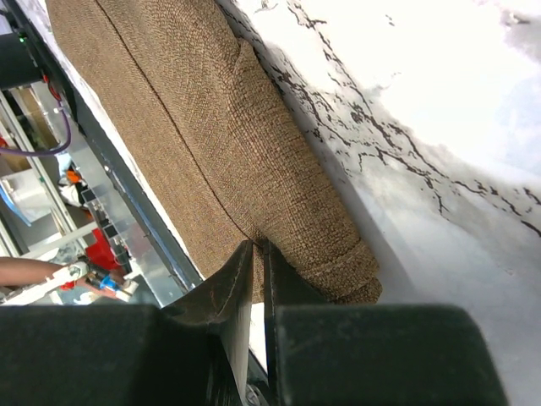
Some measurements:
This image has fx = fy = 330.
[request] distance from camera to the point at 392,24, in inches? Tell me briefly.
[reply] The depth is 2.6 inches.
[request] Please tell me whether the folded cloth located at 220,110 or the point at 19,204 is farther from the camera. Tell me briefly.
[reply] The point at 19,204 sits farther back.
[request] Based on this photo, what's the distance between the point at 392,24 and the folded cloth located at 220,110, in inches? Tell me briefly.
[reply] ~2.2 inches
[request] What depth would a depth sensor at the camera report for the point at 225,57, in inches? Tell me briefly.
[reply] 3.8 inches from the camera.
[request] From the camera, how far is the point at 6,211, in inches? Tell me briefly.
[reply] The point at 6,211 sits about 80.0 inches away.
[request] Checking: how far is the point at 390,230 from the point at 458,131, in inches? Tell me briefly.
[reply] About 1.4 inches apart.
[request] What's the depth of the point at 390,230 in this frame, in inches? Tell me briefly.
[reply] Estimated at 3.7 inches.
